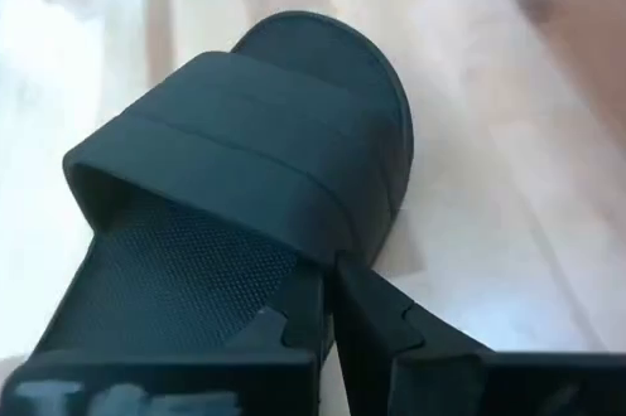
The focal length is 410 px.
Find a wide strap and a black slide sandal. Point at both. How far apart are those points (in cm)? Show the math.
Wide strap: pixel (251, 143), depth: about 11.4 cm
Black slide sandal: pixel (237, 182), depth: about 10.7 cm
Offset in the image plane: about 1.2 cm
Depth offset = 11.4 - 10.7 = 0.7 cm
Total distance = sqrt(offset in the image plane^2 + depth offset^2) = sqrt(1.2^2 + 0.7^2) = 1.4 cm
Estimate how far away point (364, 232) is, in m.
0.118
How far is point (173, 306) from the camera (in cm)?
11.8
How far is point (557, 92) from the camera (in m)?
0.169
